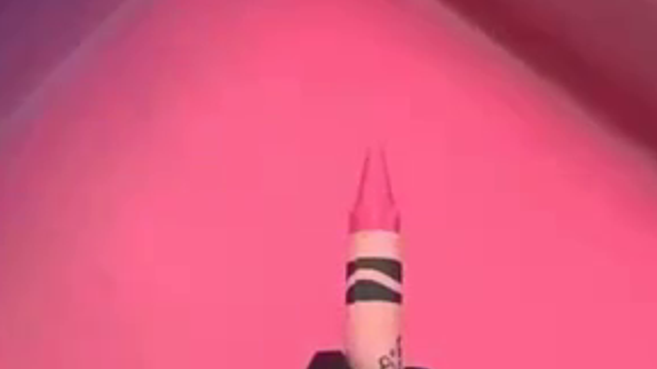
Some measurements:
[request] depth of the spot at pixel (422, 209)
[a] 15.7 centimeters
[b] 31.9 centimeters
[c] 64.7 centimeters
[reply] [a]
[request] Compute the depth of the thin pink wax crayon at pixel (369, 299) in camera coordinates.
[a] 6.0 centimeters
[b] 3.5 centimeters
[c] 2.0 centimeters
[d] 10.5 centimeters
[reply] [d]
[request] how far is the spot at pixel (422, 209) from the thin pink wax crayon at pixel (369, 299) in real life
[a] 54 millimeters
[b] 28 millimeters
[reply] [a]
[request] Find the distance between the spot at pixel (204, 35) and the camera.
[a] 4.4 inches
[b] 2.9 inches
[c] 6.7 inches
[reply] [c]
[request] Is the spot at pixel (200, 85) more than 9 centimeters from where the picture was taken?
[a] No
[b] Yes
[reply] [b]
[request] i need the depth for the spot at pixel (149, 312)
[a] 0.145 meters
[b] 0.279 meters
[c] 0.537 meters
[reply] [a]
